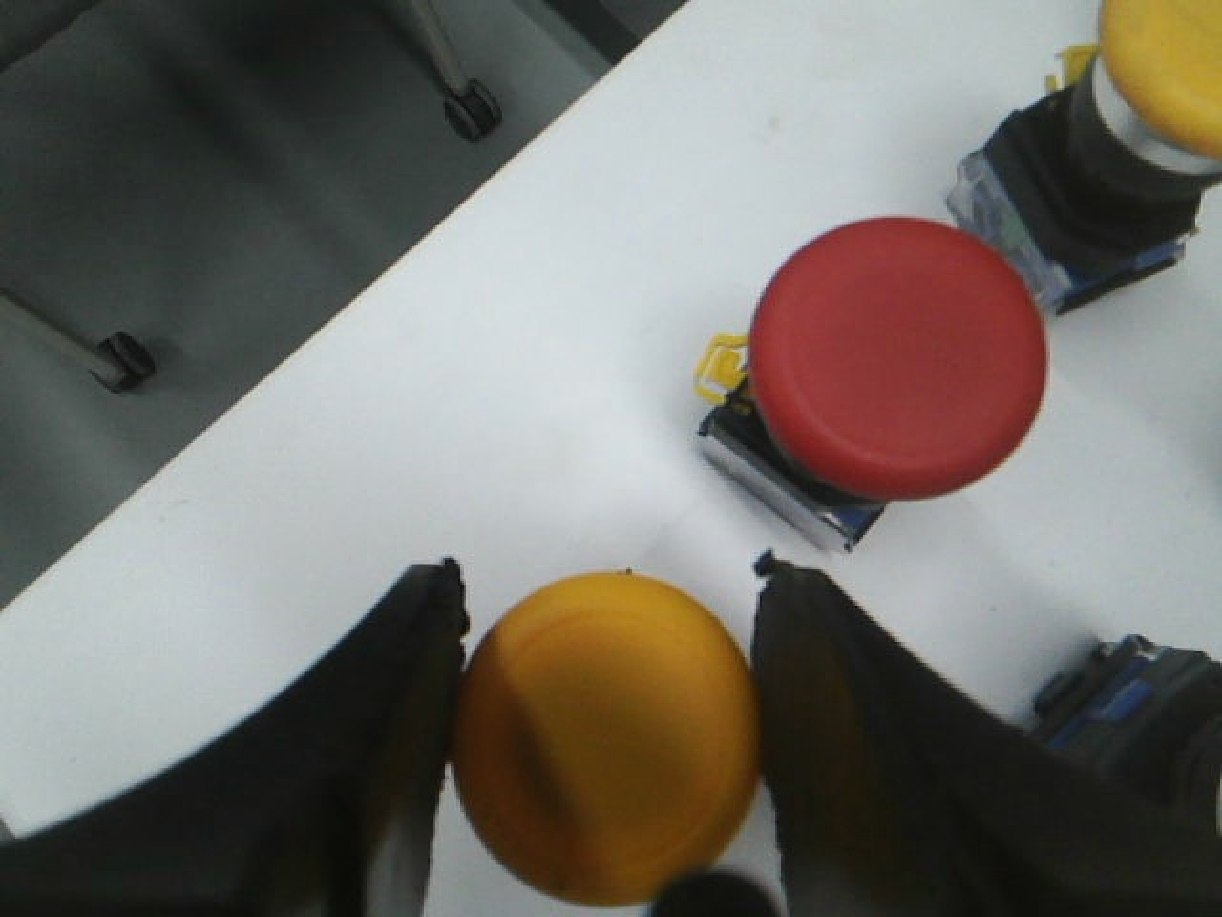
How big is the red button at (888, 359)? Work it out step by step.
True size ≈ 3.7 cm
Opposite edges: (751, 359), (1045, 359)
Apparent size = 1045 - 751 = 294 px
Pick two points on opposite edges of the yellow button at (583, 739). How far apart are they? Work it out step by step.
True size ≈ 3.7 cm
Opposite edges: (455, 739), (758, 739)
Apparent size = 758 - 455 = 303 px
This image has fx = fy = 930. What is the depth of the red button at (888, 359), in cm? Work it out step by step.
Distance = focal length × true size / apparent size = 930 × 3.7 / 294 = 11.7 cm
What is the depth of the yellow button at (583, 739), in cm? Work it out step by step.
Distance = focal length × true size / apparent size = 930 × 3.7 / 303 = 11.4 cm
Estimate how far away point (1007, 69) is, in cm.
21.2
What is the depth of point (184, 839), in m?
0.063
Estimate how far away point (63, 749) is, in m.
0.187
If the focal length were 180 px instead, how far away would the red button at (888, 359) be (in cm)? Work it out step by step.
Distance = focal length × true size / apparent size = 180 × 3.7 / 294 = 2.3 cm
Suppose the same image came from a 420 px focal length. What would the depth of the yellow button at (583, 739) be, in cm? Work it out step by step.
Distance = focal length × true size / apparent size = 420 × 3.7 / 303 = 5.1 cm
